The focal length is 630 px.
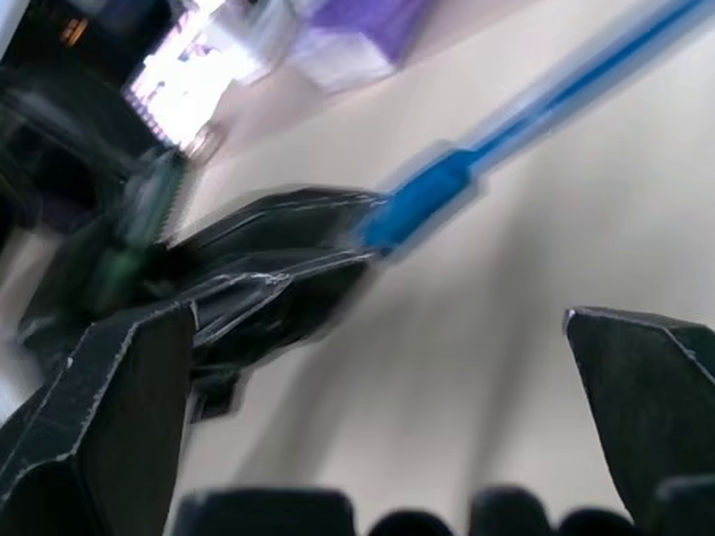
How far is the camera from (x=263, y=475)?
260 mm

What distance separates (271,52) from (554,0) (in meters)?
0.237

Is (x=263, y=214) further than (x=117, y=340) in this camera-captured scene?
Yes

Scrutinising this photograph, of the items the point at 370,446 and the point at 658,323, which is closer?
the point at 658,323

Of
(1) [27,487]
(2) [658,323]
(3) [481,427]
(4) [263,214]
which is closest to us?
(1) [27,487]

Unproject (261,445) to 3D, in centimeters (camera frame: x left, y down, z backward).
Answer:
(4.2, 7.8, -27.1)

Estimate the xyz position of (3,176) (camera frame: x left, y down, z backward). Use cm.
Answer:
(8.6, -2.2, -15.2)

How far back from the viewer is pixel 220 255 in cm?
15.0

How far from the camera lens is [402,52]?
0.382m

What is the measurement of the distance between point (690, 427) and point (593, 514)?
0.023 meters

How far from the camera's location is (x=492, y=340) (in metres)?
0.209

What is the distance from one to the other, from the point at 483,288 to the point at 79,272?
0.442 feet

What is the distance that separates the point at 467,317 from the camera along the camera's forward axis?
0.732 ft

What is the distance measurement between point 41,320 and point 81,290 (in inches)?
0.44

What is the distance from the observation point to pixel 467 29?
339 mm

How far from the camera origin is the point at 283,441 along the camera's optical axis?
0.261m

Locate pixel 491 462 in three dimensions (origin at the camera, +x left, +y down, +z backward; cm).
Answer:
(-4.0, 5.8, -18.4)

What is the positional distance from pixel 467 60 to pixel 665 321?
0.265 meters

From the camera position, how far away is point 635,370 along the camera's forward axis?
83 millimetres

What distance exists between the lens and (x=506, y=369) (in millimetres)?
199

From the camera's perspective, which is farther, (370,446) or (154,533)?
(370,446)

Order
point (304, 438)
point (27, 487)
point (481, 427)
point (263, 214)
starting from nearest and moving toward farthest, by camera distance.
point (27, 487)
point (263, 214)
point (481, 427)
point (304, 438)
